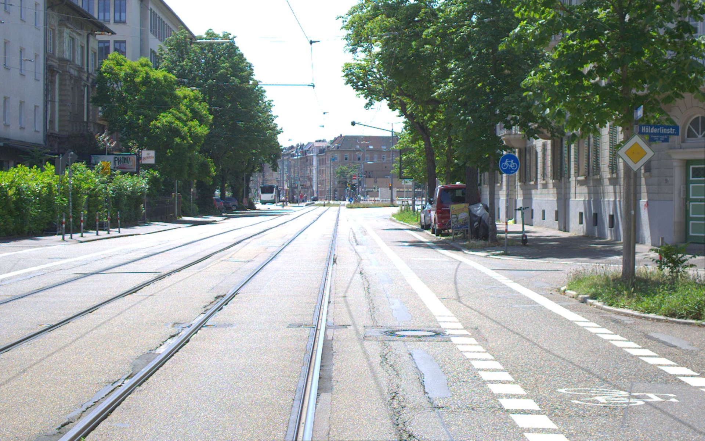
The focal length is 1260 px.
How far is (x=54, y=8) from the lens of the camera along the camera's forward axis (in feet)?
236

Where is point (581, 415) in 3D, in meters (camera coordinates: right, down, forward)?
(1.65, 1.41, 8.98)

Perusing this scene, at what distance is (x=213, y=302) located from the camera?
59.1 ft

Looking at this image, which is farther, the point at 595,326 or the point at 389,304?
the point at 389,304

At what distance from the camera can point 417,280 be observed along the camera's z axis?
74.7 feet

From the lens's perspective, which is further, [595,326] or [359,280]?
[359,280]

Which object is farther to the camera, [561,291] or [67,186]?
[67,186]

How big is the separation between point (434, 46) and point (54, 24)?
35380 mm

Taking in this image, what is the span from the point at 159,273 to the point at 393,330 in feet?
33.7

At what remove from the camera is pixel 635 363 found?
12.2 meters

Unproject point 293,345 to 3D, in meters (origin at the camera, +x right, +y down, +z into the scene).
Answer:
(-0.59, 1.33, 13.01)

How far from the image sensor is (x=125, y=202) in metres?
62.6

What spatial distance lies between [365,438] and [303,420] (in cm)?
67

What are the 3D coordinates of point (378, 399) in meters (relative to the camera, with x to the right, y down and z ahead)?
(0.22, 1.42, 9.82)

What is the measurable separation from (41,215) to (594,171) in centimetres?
1995

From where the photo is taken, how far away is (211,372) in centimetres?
1105

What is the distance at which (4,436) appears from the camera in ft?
26.5

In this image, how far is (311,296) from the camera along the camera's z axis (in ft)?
62.5

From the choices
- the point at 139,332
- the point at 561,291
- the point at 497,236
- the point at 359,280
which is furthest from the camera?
the point at 497,236

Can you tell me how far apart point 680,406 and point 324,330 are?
18.8ft

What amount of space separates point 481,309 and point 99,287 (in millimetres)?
6738

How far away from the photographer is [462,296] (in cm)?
1934

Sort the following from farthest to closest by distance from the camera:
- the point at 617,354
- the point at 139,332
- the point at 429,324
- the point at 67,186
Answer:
the point at 67,186 → the point at 429,324 → the point at 139,332 → the point at 617,354
